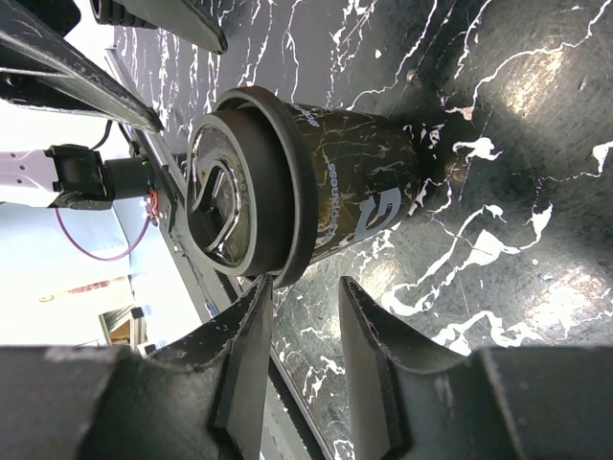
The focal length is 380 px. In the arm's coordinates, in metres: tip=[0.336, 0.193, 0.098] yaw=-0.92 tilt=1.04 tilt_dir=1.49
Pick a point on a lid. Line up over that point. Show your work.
Lid: at (239, 208)
Going straight down, the gripper lands at: (438, 242)
Gap right in the picture: about -0.022 m
Gap up in the picture: about 0.028 m
Picture right, in the arm's axes = (cos(yaw), sin(yaw)) = (cos(-0.92), sin(-0.92)) = (0.606, -0.796)
Picture up, in the arm's axes = (-sin(yaw), cos(yaw)) = (0.796, 0.606)
Move = gap right * picture right + gap up * picture up = -0.022 * (0.606, -0.796) + 0.028 * (0.796, 0.606) = (0.009, 0.034) m
Target = tip + move = (0.336, 0.193) + (0.009, 0.034) = (0.345, 0.227) m
Distance to move = sqrt(0.009^2 + 0.034^2) = 0.035 m
Already lined up (within 0.02 m)? 0.035 >= 0.02, so no
